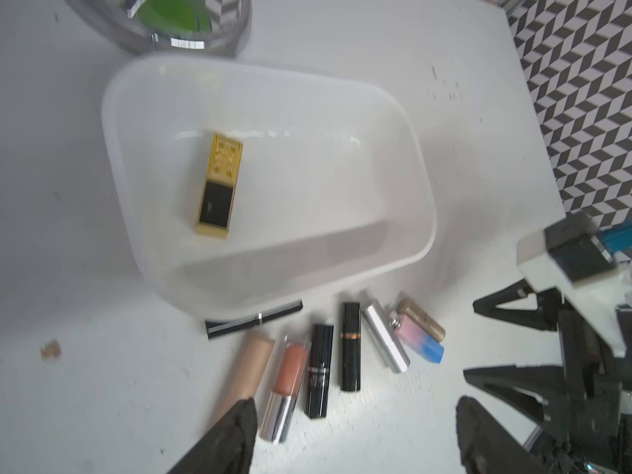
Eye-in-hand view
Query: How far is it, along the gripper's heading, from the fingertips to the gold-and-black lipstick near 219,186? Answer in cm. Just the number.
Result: 16
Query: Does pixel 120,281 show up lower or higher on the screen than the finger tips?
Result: higher
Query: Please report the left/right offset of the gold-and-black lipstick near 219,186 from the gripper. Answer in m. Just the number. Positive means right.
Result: -0.10
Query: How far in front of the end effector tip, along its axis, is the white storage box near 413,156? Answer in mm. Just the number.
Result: 223
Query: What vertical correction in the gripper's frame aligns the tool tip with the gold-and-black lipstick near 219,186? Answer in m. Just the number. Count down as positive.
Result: -0.04
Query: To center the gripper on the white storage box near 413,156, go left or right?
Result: right
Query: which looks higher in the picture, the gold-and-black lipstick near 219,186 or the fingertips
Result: the gold-and-black lipstick near 219,186
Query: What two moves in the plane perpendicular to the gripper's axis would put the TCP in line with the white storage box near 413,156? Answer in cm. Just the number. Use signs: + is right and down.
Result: (7, -5)
